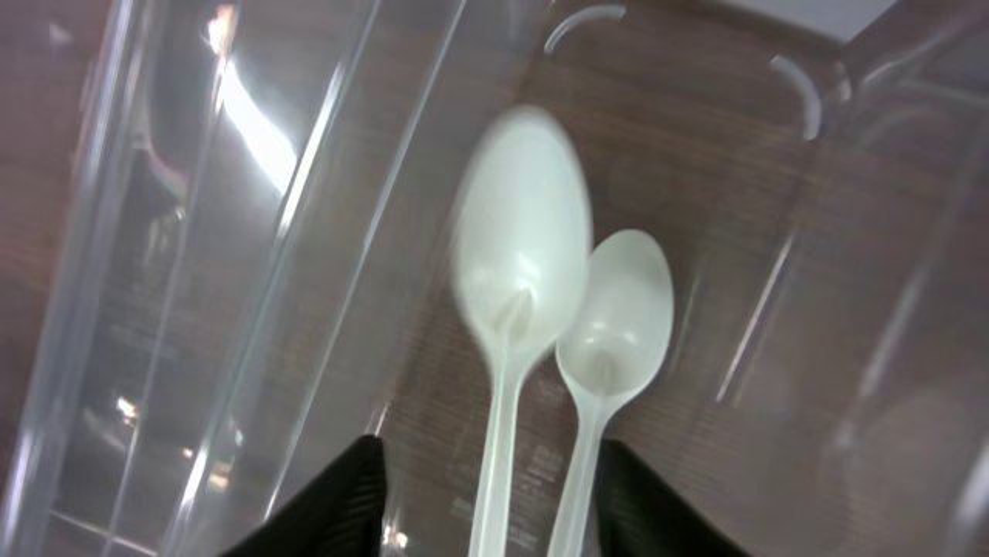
Estimate how much forward motion is left before the fingertips come level with the white spoon at x=523, y=226.
a) 0.103 metres
b) 0.175 metres
c) 0.061 metres
=> a
Tell me if the tool tip is pointed at the white spoon at x=523, y=226 with no more than 0.04 metres of miss.
a) Yes
b) No
=> a
